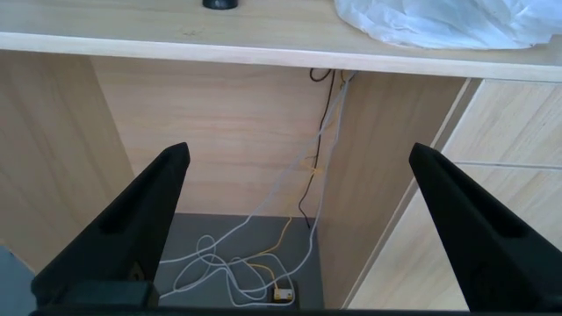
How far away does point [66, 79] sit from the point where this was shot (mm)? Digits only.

773

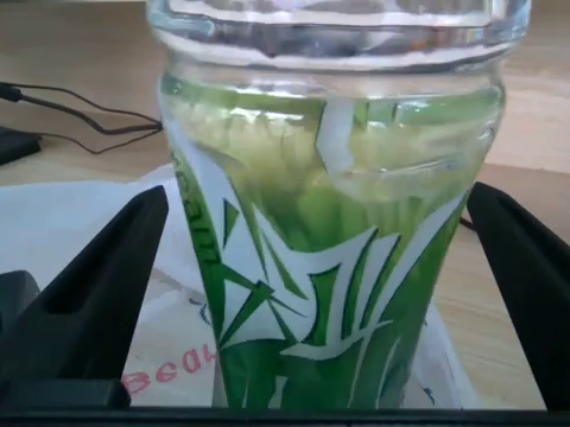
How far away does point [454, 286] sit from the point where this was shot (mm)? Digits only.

227

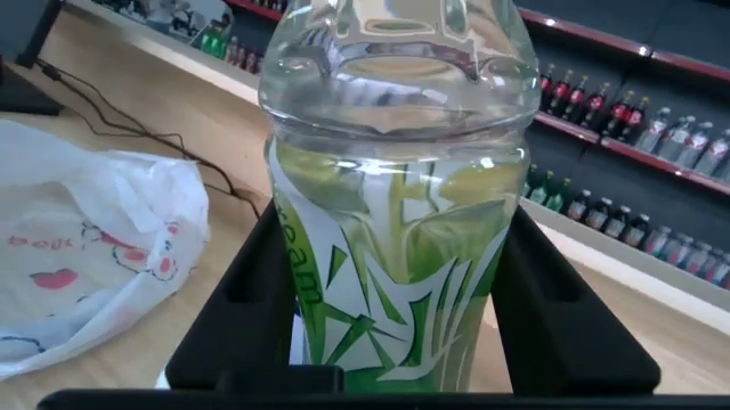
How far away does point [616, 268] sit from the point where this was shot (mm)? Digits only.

399

